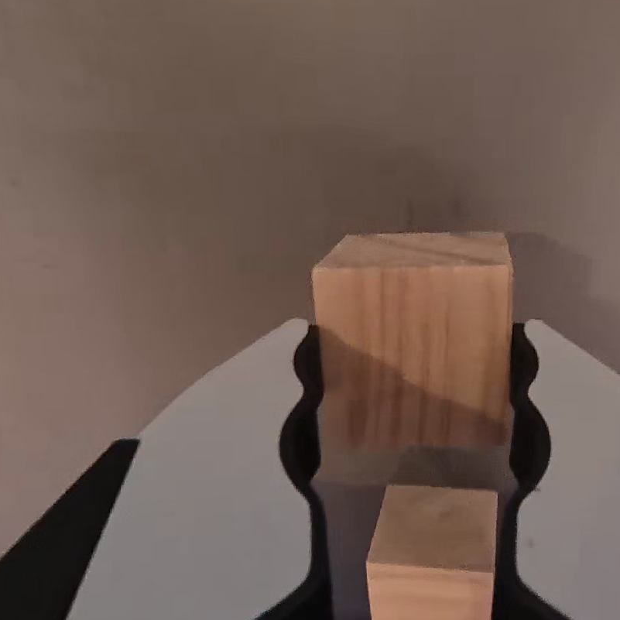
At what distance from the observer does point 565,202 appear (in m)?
0.162

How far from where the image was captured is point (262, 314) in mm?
204

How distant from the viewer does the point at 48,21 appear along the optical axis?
0.189 m

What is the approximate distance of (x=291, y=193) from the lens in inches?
7.31

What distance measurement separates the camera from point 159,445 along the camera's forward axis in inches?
3.76

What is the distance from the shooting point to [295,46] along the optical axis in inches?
6.70

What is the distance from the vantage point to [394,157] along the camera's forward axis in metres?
0.173

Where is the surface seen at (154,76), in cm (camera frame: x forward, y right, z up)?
(18.5, -3.9, 6.1)

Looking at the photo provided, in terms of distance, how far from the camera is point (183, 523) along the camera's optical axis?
0.080 meters

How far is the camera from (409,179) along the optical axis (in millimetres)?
173
